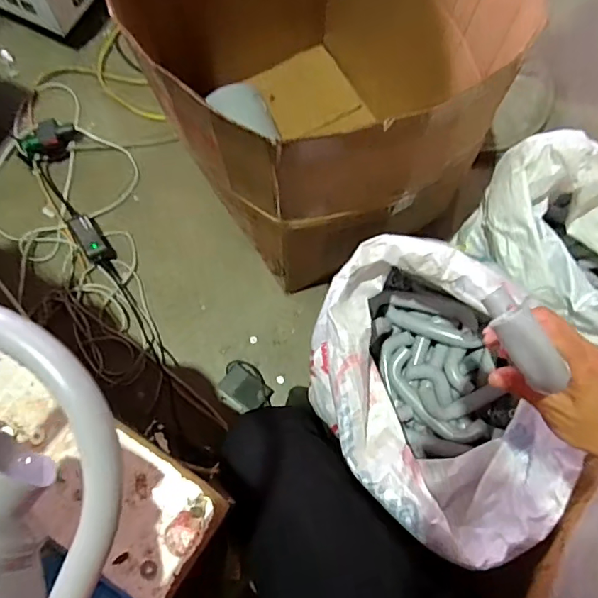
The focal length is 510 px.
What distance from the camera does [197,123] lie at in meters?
0.758

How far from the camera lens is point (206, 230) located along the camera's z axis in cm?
127.8

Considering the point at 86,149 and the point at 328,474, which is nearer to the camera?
the point at 328,474

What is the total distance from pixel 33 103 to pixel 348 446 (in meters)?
1.236

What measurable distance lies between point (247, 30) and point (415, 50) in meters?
0.431

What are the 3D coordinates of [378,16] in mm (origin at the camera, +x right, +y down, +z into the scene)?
(177, -622, 1157)

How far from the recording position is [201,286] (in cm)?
122.9

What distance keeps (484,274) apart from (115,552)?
1.738 ft

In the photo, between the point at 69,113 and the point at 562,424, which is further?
the point at 69,113

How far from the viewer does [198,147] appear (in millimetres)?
857

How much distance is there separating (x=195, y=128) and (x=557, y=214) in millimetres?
750

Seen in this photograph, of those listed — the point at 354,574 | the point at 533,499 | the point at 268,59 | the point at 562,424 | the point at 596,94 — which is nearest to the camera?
the point at 562,424

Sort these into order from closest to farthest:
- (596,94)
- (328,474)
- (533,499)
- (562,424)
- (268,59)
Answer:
(562,424) < (328,474) < (533,499) < (268,59) < (596,94)

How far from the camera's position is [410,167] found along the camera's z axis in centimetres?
80.9

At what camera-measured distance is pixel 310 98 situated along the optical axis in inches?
52.80

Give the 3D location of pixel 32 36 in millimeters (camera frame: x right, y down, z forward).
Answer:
(-690, -678, 1372)

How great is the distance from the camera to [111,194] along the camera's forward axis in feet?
4.228

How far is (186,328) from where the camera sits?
118.4 cm

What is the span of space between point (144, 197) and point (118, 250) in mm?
154

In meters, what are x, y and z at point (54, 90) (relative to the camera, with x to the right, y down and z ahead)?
(-0.633, -0.537, 1.361)

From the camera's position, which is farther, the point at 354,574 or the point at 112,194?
the point at 112,194

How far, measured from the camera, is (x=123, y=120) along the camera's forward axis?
137.0 centimetres

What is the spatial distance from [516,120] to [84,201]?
1.103 m
